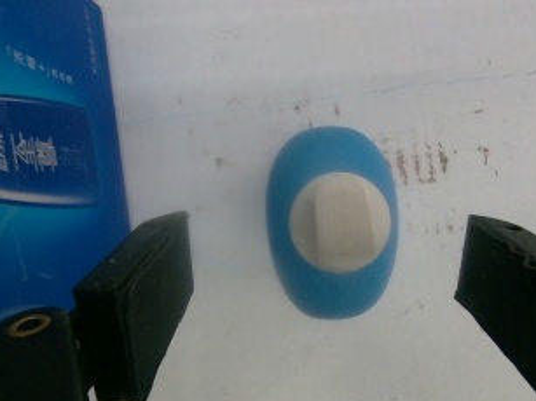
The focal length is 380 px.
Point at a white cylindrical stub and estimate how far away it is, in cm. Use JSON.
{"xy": [339, 217], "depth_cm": 11.2}
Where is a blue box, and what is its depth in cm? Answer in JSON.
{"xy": [20, 166], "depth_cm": 19.2}
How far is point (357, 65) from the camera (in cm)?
29.9
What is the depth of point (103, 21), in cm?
29.9
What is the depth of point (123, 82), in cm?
30.4
